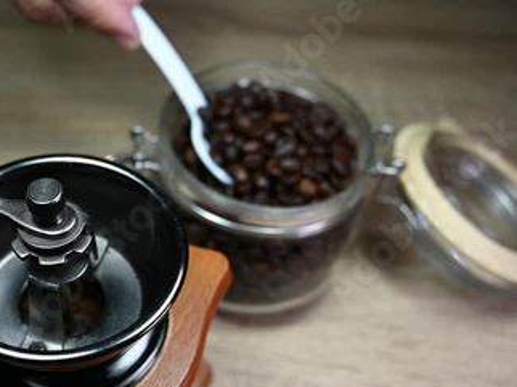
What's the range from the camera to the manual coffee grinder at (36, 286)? about 44.2 cm
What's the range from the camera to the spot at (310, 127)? about 56.9 cm
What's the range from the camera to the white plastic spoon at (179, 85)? about 56.3 cm
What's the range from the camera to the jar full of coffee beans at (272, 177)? about 54.8 cm
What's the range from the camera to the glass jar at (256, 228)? about 53.9 cm
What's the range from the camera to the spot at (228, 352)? about 55.8 cm
